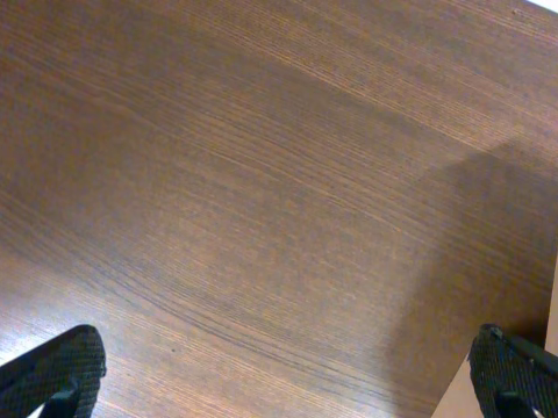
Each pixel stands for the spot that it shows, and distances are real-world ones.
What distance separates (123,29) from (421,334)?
0.41m

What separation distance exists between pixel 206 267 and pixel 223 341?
74 millimetres

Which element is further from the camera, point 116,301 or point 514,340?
point 116,301

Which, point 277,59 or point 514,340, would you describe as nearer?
point 514,340

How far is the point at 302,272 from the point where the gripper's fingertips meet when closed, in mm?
269

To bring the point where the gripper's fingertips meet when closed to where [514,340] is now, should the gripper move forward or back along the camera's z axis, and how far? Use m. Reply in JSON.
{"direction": "back", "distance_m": 0.017}

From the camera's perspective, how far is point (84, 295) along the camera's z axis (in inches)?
14.63

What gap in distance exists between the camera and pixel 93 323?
1.218 feet

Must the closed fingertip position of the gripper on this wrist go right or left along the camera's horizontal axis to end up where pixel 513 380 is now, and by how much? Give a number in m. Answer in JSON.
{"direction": "right", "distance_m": 0.047}

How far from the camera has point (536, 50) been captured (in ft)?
1.16

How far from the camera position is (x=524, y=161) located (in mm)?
354

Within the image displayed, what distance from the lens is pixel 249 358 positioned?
0.36 metres

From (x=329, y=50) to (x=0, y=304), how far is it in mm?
406

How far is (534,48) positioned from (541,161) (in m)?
0.11

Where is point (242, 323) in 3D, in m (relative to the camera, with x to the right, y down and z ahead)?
(-0.035, 0.110, 0.365)

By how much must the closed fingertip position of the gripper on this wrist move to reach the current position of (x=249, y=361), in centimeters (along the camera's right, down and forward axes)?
(-3.1, 11.4, 26.9)

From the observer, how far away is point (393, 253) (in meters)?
0.36

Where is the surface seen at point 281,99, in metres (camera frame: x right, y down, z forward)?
(0.003, -0.106, 0.364)

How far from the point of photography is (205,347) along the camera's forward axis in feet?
1.20

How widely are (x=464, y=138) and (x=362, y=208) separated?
12.0 centimetres

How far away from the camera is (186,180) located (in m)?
0.37

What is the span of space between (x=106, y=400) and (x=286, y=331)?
0.620ft

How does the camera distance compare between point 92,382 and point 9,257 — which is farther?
point 9,257

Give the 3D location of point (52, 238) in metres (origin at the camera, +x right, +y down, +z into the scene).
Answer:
(-0.220, 0.029, 0.373)

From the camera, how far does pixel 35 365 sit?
73mm
